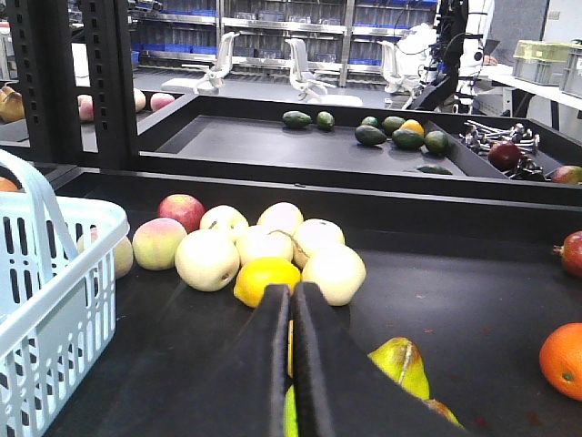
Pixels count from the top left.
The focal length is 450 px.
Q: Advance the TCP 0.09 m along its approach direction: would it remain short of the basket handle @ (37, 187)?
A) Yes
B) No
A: A
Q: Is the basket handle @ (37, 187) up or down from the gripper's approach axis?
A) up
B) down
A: B
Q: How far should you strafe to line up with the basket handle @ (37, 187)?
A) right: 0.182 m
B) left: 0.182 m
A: B
